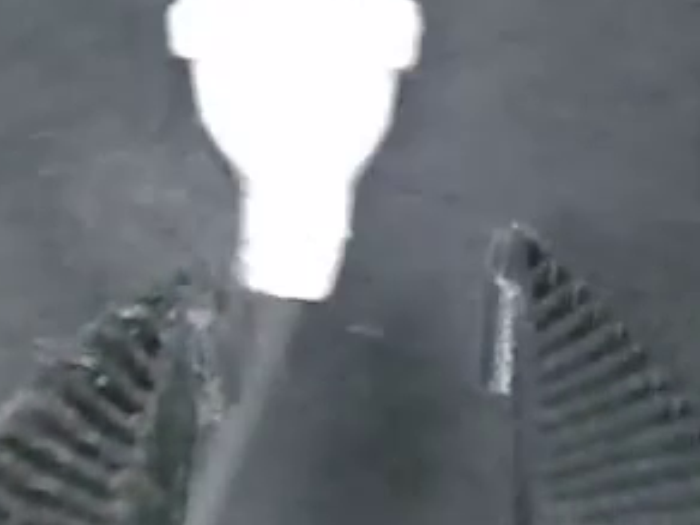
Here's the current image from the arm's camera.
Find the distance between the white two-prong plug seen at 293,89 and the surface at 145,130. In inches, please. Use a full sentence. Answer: A string stretched from the white two-prong plug seen at 293,89 to the surface at 145,130 would measure 0.8 inches.
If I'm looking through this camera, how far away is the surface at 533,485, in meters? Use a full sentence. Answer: The surface at 533,485 has a depth from the camera of 0.093 meters.
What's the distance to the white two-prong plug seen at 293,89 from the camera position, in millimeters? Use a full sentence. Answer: The estimated depth of the white two-prong plug seen at 293,89 from the camera is 128 millimeters.
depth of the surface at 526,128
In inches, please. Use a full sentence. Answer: The surface at 526,128 has a depth from the camera of 5.5 inches.
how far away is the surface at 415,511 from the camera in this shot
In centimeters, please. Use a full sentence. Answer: Looking through the camera, the surface at 415,511 is about 15.8 centimeters away.
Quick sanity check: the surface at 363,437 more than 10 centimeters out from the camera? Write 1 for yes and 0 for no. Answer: 1
